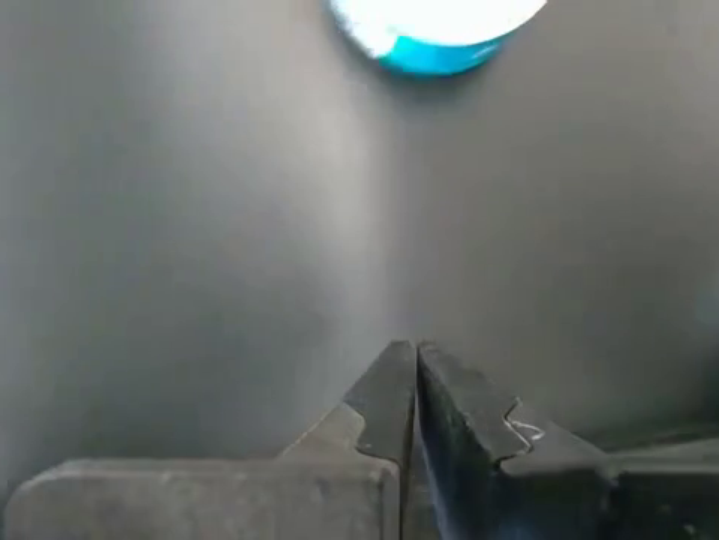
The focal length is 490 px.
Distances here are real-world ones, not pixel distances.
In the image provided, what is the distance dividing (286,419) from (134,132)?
0.131 metres

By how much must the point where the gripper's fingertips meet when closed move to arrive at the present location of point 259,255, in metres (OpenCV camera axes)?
(-0.054, -0.026, 0.093)

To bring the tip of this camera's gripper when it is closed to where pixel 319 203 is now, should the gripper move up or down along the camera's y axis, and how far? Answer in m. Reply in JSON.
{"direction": "up", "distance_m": 0.048}

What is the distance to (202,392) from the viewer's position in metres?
0.199

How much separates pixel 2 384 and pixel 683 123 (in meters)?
0.317

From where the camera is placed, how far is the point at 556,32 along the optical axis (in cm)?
21.7

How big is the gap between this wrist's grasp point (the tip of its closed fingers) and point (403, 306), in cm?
10.0

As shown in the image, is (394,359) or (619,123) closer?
(394,359)

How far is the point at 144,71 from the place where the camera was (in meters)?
0.194

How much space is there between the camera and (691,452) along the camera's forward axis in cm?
20.9

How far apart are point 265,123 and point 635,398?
0.210m

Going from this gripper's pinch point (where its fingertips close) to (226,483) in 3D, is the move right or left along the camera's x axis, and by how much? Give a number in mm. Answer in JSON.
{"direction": "left", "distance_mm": 22}

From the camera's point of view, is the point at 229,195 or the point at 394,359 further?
the point at 229,195

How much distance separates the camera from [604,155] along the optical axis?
0.725 ft

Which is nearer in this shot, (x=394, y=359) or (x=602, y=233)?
(x=394, y=359)

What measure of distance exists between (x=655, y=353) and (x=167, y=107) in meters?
0.245

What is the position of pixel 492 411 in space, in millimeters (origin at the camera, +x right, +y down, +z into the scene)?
(19, 21, 70)

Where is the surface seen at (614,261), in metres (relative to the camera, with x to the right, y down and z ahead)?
(0.120, -0.004, 0.223)

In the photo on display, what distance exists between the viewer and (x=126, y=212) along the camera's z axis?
7.65 inches

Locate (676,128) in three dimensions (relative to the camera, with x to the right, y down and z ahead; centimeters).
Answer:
(15.1, -6.7, 22.6)

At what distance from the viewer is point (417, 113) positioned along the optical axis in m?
0.209

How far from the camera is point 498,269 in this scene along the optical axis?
21.6 centimetres

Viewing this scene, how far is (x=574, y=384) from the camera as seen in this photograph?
22.1 cm

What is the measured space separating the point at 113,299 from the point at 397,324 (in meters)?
0.116

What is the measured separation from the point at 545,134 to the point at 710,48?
0.315 feet
